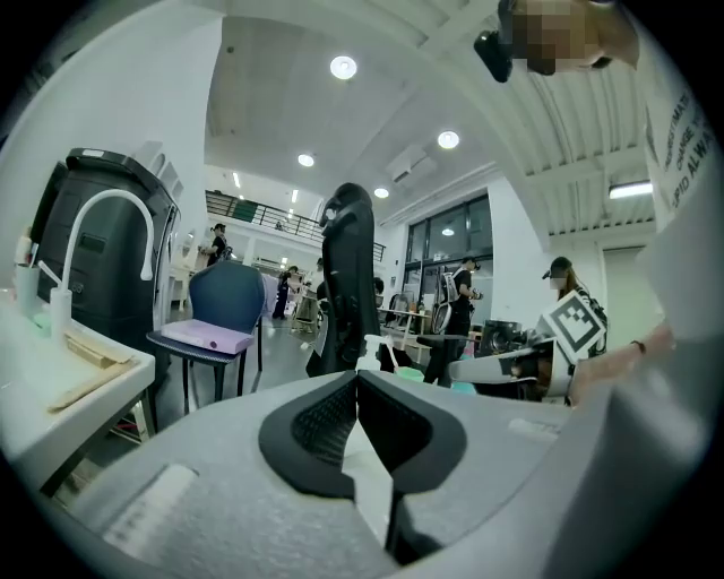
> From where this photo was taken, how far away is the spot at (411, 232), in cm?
approximately 652.9 centimetres
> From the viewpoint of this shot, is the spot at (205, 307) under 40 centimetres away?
nope
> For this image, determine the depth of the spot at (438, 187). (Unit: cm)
approximately 475.2 centimetres
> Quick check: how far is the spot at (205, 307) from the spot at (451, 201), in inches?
approximately 239.1 inches
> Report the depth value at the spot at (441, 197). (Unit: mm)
approximately 4838 millimetres
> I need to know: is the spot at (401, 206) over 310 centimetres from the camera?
yep
